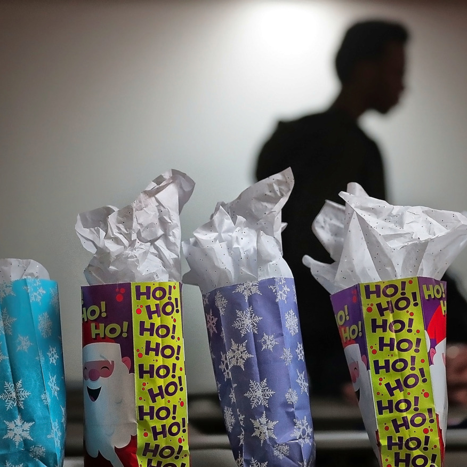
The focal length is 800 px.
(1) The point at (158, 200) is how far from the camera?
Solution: Roughly 1.65 meters
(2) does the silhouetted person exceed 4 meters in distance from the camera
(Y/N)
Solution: N
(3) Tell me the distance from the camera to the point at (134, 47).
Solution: Roughly 1.97 meters
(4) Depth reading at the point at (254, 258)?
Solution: Roughly 1.63 meters
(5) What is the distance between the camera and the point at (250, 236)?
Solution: Roughly 1.64 meters
